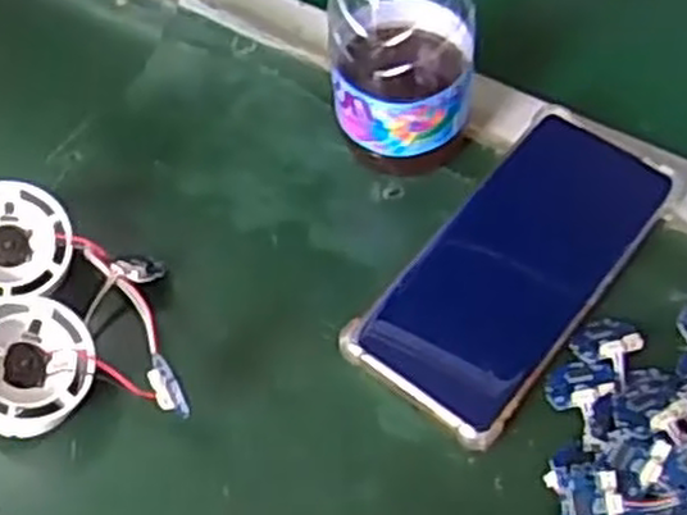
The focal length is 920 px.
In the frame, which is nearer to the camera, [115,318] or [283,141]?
[115,318]

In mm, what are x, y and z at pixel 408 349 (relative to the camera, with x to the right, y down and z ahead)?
(28, 40, 399)

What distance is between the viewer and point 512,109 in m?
0.470

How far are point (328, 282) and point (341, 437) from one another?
0.077 meters

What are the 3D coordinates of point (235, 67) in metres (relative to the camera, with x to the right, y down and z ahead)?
(-0.058, -0.102, 0.491)

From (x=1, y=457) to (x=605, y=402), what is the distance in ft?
0.819

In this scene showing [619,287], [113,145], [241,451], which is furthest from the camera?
[113,145]

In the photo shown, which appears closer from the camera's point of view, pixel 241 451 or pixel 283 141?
pixel 241 451

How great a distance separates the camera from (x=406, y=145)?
0.424m

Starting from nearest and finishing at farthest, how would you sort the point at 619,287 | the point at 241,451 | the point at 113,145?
1. the point at 241,451
2. the point at 619,287
3. the point at 113,145

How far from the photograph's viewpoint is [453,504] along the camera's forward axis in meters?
0.367

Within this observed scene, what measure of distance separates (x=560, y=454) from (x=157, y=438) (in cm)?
16.7

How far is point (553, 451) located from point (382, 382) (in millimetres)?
75

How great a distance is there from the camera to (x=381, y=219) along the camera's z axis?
1.455ft

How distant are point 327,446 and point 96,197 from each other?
0.569ft

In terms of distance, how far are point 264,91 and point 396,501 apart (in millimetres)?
228

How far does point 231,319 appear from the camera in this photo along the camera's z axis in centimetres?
41.8

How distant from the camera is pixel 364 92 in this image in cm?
41.1

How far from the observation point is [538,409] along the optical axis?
1.276 ft

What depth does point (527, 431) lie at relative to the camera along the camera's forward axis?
0.385m

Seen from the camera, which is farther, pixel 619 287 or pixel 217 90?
pixel 217 90

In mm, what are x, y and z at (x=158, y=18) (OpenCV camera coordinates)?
(-103, -133, 510)

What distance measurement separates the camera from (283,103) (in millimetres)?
481
